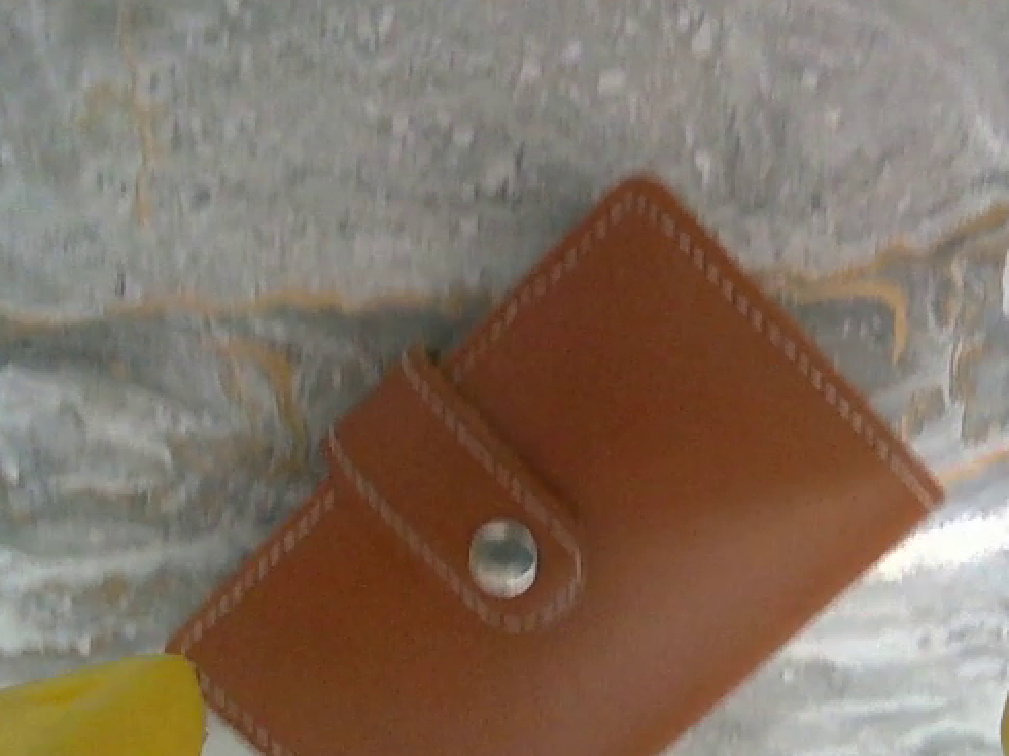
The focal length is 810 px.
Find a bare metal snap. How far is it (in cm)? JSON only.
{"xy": [505, 553], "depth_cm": 11.4}
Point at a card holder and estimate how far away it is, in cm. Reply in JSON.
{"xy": [577, 516], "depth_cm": 11.8}
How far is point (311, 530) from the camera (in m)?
0.12
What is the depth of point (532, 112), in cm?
12.6
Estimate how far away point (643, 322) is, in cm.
11.5
